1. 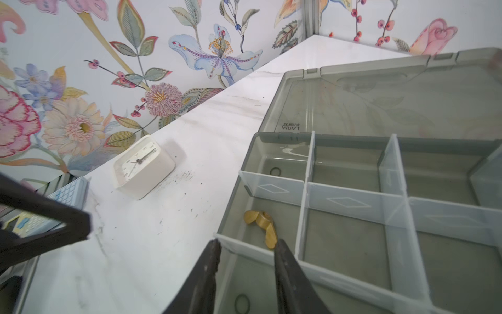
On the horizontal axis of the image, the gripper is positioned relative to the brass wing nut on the left.
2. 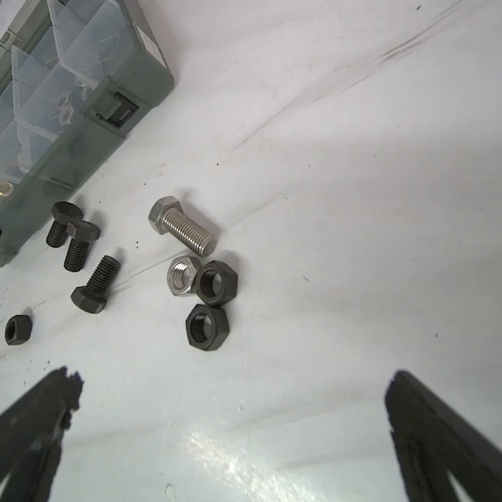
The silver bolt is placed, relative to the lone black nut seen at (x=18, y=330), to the right in this shot.
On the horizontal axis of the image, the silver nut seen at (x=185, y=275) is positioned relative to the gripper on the left.
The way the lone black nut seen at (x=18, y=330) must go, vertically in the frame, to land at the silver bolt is up.
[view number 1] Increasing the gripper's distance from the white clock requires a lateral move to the right.
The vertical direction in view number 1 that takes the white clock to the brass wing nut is down.
